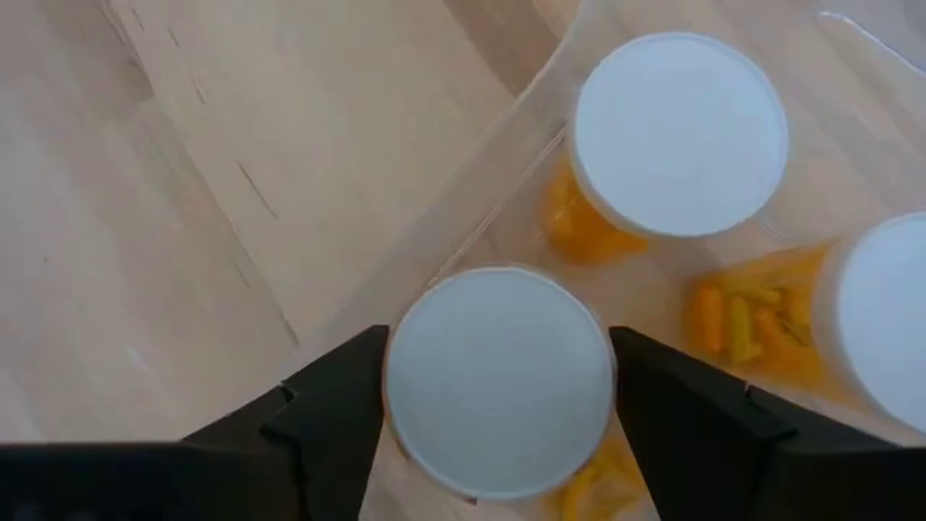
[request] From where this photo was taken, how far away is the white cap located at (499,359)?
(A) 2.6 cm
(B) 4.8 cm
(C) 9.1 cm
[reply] (C) 9.1 cm
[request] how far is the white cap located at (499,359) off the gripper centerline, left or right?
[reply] 0.3 cm left.
